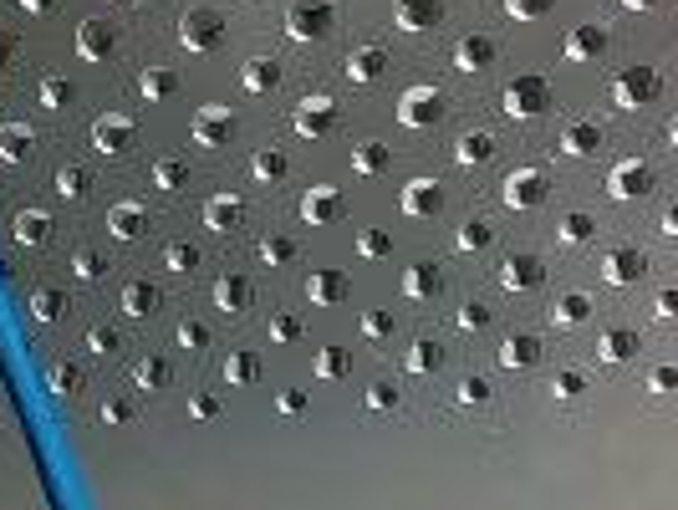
Does pixel (308,507) lie farther from the camera than pixel (598,89)? Write 1 for yes and 0 for no. 1
What's the z-distance of pixel (339,390) from the camera, in cm? Digits only. 34.2
How far does the camera sit from the perforated metal table near (675,160), in cm? Digits only. 31.4
Guess how far pixel (58,135) is from the lens. (Unit: cm) Digits only. 30.7
Work out how far pixel (384,135) is from the camera's viewpoint. (Unit: cm) Digits only. 30.9
Depth of pixel (497,140) from the viewer, in cm? Digits only. 31.0
